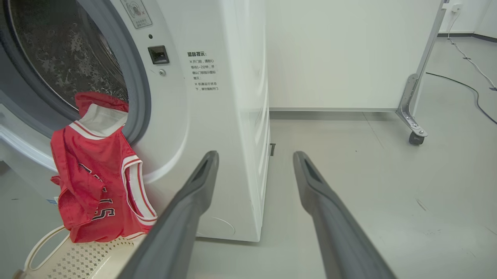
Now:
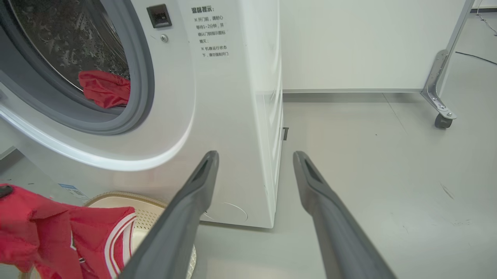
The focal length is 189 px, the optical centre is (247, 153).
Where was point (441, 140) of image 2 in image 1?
[415, 156]
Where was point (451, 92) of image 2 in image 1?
[424, 111]
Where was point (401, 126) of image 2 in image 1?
[379, 143]
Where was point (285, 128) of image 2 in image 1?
[272, 144]
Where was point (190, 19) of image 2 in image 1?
[186, 61]
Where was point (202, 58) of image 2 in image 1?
[195, 91]
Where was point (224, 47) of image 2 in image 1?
[214, 83]
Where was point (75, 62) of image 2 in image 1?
[70, 80]
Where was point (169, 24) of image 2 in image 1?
[167, 62]
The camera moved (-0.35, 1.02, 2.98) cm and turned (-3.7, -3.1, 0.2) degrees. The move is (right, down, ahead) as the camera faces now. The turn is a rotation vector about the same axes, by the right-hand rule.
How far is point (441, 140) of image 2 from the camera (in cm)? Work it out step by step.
In image 1: (415, 156)
Lens distortion: too large to triangulate
Estimated depth: about 61.5 cm
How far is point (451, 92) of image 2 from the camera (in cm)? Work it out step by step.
In image 1: (424, 111)
Lens distortion: too large to triangulate
Estimated depth: about 81.5 cm
